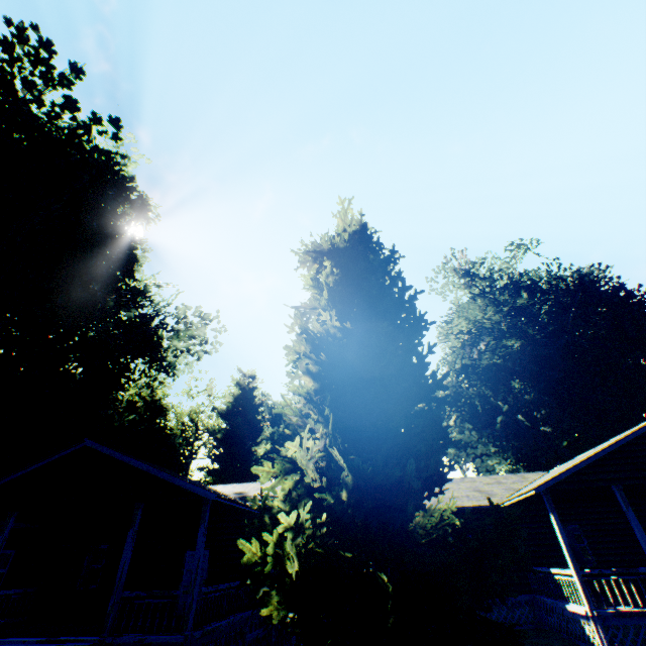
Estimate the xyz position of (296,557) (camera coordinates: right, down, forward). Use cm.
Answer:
(-44, 388, 534)

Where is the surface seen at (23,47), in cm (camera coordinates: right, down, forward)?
(-1545, -1420, 1667)

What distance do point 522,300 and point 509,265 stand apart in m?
4.89

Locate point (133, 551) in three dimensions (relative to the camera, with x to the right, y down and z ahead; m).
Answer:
(-8.75, 10.57, 14.93)

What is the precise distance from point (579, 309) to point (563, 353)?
14.2 feet

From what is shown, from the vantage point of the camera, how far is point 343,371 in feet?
24.7

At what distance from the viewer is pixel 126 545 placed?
10.6 meters

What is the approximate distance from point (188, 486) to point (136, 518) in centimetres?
218

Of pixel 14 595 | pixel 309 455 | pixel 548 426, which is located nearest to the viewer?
pixel 309 455

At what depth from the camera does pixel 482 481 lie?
19.8 metres

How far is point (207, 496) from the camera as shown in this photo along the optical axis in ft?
34.7

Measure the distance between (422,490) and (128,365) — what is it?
31.3 m

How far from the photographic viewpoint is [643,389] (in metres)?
32.1

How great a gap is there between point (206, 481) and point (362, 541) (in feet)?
122

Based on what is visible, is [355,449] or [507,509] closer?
[507,509]

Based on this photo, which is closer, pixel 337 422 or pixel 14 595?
pixel 337 422

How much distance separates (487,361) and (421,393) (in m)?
24.6

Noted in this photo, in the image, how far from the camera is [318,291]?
34.1 ft

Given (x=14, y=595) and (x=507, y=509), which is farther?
(x=14, y=595)

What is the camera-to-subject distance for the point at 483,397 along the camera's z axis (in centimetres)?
2736

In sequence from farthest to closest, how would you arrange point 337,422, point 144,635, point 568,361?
point 568,361 → point 144,635 → point 337,422

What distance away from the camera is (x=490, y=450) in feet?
105

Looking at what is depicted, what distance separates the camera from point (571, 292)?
30203mm
